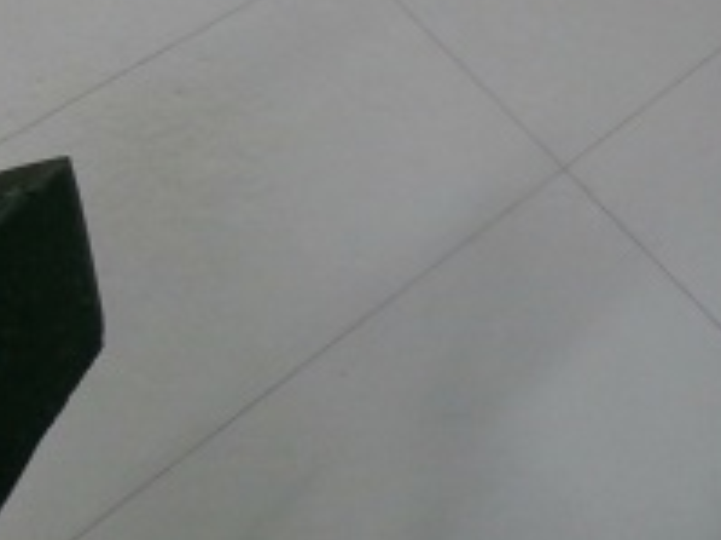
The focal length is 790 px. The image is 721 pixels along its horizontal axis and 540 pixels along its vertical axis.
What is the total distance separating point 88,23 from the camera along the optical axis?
0.705 ft

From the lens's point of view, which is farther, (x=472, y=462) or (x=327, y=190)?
(x=327, y=190)

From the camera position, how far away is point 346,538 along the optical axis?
6.43 inches

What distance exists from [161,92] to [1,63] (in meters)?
0.042

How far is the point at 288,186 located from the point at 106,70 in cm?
5.9

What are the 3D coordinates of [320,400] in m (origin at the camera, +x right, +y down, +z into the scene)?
(-0.008, 0.029, 0.175)

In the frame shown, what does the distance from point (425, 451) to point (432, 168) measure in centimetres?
7.1

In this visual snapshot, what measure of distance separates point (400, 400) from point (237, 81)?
9.5 cm

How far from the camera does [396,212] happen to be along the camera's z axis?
19.4 cm

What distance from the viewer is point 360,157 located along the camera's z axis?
0.199 m

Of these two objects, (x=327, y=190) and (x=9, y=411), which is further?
(x=327, y=190)

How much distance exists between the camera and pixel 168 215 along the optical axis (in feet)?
0.630

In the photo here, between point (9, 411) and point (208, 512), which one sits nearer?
point (9, 411)

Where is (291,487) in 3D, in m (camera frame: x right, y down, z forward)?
(-0.014, 0.046, 0.167)

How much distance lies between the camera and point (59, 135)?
20.1 cm

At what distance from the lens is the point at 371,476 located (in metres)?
0.168

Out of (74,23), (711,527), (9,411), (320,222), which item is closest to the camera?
(9,411)

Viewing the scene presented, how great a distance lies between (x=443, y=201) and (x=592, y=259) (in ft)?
0.129

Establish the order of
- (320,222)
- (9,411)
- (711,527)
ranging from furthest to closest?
(320,222) → (711,527) → (9,411)

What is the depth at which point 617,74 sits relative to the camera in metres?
0.211

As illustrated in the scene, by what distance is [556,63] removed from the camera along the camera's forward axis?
21.2cm

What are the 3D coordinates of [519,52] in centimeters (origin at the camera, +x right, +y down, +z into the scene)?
(4.4, -6.0, 21.3)

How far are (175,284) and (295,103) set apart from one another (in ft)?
0.188
